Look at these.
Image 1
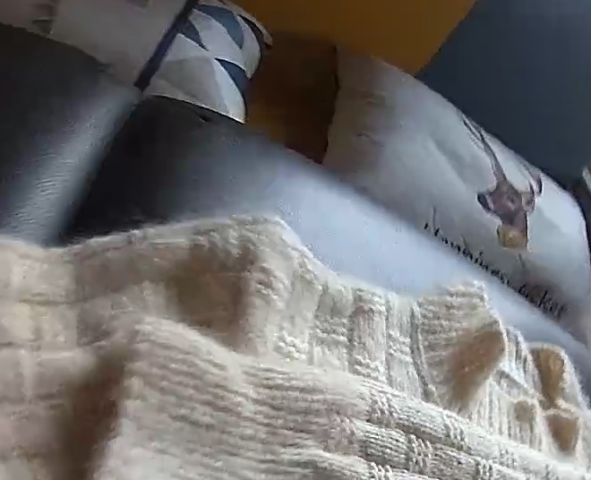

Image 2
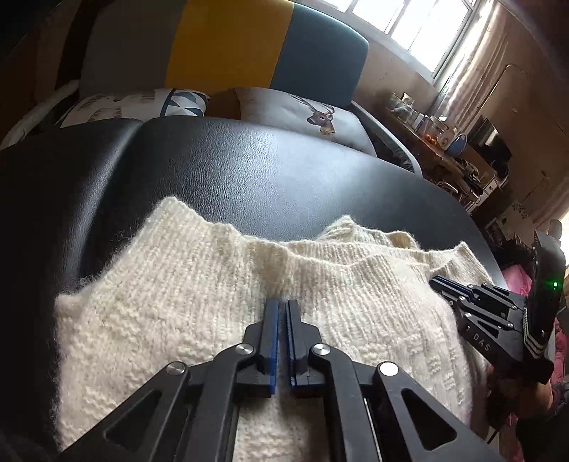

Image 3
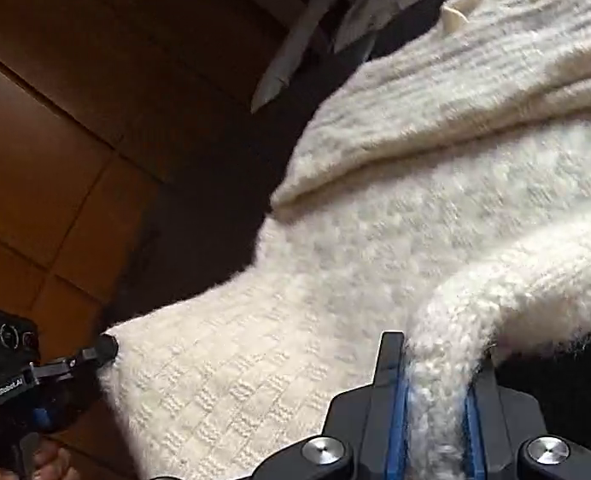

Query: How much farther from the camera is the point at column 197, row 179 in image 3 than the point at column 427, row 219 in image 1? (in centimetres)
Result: 38.7 cm
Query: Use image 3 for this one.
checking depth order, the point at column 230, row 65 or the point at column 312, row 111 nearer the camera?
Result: the point at column 312, row 111
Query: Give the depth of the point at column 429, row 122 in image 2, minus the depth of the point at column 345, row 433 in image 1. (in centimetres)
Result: 71.1 cm
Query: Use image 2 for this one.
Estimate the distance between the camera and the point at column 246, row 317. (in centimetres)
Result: 12.6 cm
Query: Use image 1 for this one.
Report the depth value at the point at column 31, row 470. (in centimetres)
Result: 12.1 cm
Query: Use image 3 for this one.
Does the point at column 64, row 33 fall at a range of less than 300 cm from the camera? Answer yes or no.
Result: yes
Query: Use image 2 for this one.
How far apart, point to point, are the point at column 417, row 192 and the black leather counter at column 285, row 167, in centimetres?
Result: 31.9 cm
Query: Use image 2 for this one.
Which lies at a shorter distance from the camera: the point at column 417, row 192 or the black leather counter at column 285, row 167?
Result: the black leather counter at column 285, row 167
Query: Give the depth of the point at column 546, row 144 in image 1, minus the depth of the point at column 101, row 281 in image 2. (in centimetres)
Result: 76.6 cm
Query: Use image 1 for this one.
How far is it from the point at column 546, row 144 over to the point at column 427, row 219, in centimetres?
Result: 38.4 cm
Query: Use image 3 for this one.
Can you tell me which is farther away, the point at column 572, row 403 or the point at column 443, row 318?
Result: the point at column 572, row 403
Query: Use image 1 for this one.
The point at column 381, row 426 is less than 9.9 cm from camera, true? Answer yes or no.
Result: no
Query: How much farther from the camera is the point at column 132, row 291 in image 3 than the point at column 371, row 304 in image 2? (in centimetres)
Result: 89.8 cm
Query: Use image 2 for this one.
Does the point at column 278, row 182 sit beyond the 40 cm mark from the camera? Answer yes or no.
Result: no
